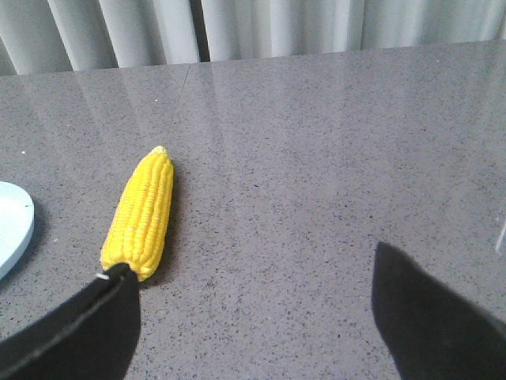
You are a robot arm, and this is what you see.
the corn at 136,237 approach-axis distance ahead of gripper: 19 centimeters.
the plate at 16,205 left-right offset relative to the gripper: 26 centimeters to the left.
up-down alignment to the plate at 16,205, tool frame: 10 centimeters down.
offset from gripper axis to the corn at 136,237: 10 centimeters to the left, then 9 centimeters down.
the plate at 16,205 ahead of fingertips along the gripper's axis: 29 centimeters.
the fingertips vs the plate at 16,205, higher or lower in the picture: Lower.
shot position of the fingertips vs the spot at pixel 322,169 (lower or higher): Lower.
